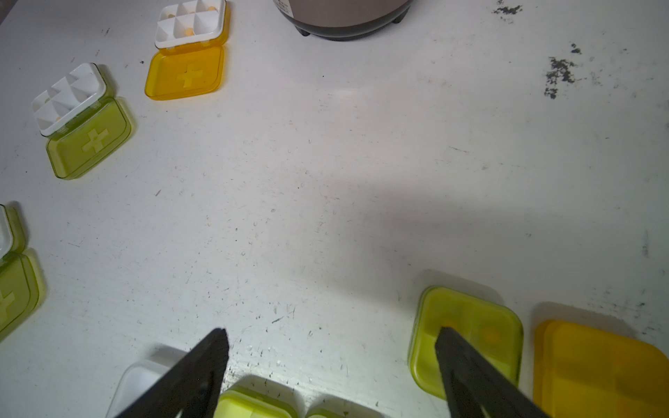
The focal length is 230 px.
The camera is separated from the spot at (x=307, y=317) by 20.6 centimeters.
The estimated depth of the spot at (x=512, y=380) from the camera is 16.1 centimeters.
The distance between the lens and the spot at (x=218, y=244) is 23.6 centimeters.
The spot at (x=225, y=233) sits 23.8 centimeters from the camera.
